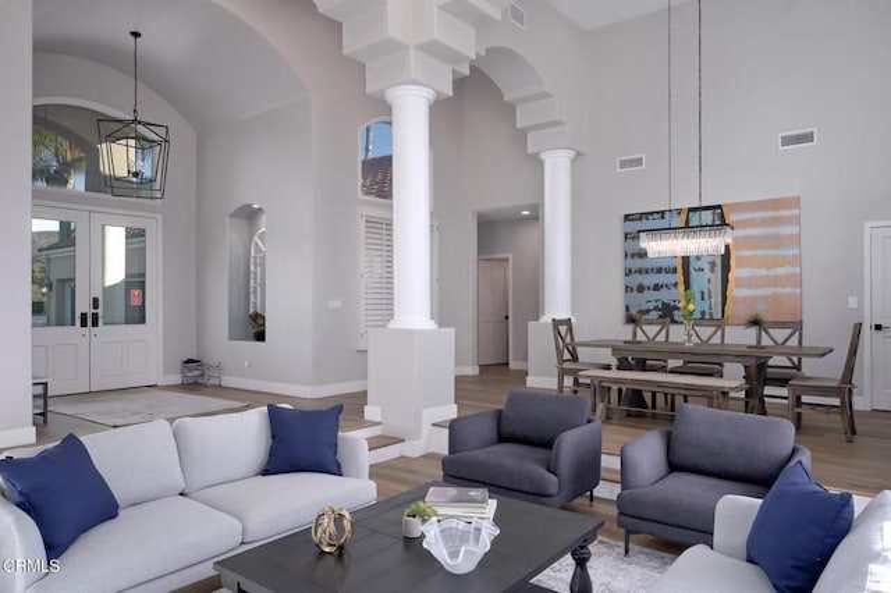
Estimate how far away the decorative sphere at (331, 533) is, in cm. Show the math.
Edge pixels: (331, 506), (331, 554)
Actual size ≈ 18.4 cm
Size in the image = 554 - 506 = 48 px
Focal length ≈ 600 px
Depth = focal length × actual size / size in the image = 600 × 18.4 / 48 = 230.0 cm
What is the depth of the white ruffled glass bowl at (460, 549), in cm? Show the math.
Edge pixels: (421, 533), (499, 533)
Actual size ≈ 27.8 cm
Size in the image = 499 - 421 = 78 px
Depth = focal length × actual size / size in the image = 600 × 27.8 / 78 = 213.8 cm
